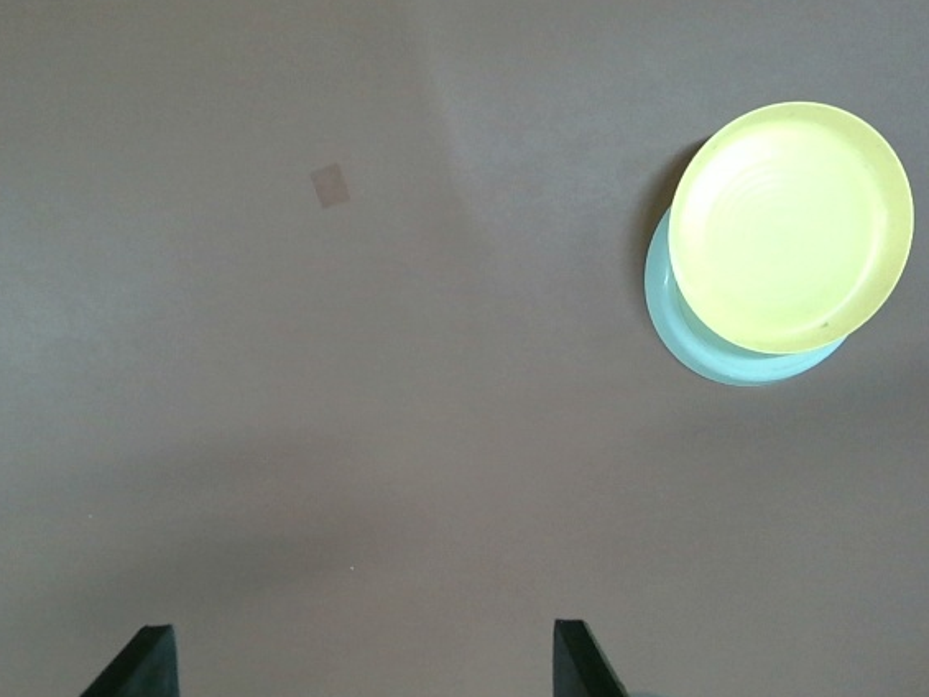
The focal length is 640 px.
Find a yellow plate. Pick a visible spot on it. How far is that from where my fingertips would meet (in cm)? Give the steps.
Where the fingertips would meet: pixel (368, 634), depth ≈ 16.4 cm
Yellow plate: pixel (791, 226), depth ≈ 46.2 cm
Forward = object depth - fingertip depth = 46.2 - 16.4 = 29.8 cm
Right of the fingertips ≈ 29.1 cm
Down from the fingertips ≈ -18.5 cm
Distance = √(forward² + right² + down²) = √(29.8² + 29.1² + (-18.5)²) = 45.6 cm
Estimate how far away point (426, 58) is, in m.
0.49
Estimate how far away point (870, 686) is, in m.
0.56
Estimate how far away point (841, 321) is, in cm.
46.8
